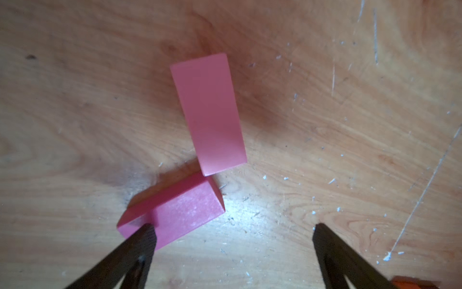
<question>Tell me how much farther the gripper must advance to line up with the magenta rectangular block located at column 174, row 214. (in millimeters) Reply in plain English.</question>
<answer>That'd be 8 mm.</answer>
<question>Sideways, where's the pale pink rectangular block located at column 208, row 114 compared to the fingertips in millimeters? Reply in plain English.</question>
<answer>From here, 14 mm left.</answer>
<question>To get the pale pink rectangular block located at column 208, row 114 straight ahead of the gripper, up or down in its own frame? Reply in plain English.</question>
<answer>For pointing at the pale pink rectangular block located at column 208, row 114, the required vertical shift in the end effector's frame is up.</answer>
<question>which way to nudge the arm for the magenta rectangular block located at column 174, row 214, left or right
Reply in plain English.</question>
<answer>That's left.</answer>
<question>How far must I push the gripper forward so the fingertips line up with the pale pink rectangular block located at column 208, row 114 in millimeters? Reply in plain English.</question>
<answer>The pale pink rectangular block located at column 208, row 114: 22 mm.</answer>
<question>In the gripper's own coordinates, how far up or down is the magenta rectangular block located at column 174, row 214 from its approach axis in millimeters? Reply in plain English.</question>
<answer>I'd say 4 mm up.</answer>
